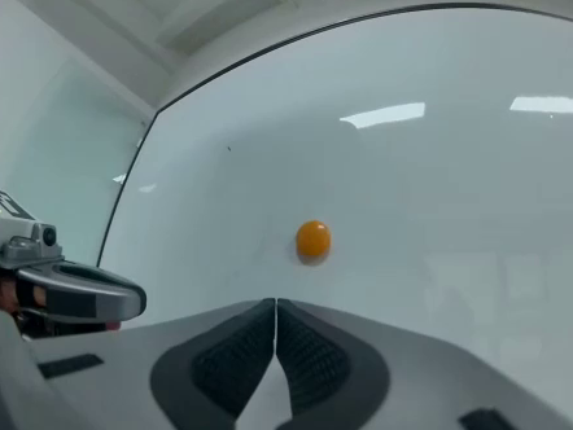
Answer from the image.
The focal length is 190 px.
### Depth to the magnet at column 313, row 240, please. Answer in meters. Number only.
0.157

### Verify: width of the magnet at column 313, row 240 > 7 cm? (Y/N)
N

